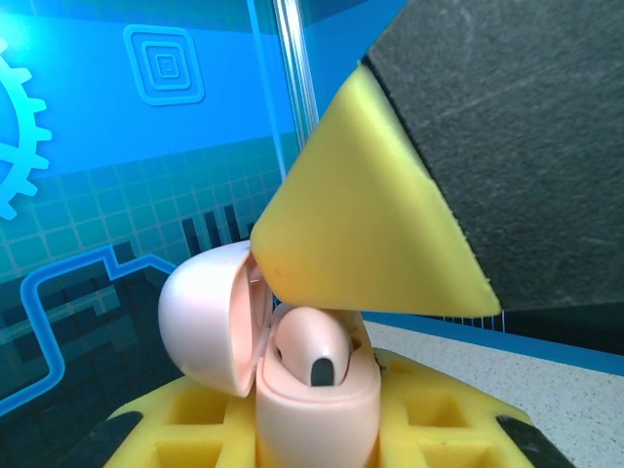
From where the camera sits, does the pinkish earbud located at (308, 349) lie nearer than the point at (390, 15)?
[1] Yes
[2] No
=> [1] Yes
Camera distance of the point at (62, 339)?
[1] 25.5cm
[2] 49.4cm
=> [2] 49.4cm
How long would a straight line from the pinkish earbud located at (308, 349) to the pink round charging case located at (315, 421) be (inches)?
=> 0.4in
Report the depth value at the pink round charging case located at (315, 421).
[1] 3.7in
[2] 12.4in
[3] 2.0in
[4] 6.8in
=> [3] 2.0in
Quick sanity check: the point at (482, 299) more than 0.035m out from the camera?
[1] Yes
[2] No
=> [1] Yes
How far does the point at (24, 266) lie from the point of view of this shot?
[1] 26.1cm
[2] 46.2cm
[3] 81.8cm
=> [2] 46.2cm
